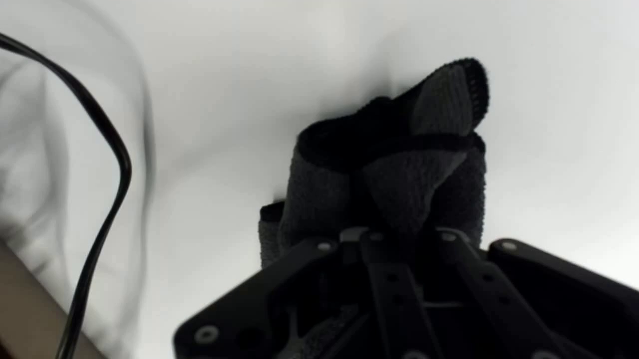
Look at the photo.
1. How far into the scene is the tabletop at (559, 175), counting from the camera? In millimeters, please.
around 194 millimeters
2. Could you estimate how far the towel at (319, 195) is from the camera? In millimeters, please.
around 144 millimeters
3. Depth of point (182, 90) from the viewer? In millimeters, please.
around 214 millimeters
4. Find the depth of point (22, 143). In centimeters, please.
around 23.0 centimeters
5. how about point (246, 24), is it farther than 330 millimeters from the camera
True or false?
false
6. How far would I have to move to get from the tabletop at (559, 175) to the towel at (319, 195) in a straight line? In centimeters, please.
around 13.6 centimeters
